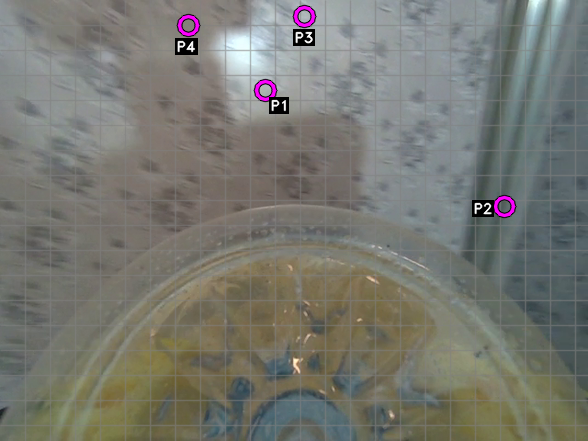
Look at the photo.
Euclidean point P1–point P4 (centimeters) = 6.8
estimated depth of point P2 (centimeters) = 36.4
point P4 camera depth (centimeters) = 23.9
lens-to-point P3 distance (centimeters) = 25.0
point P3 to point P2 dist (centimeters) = 27.0
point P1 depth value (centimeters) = 27.5
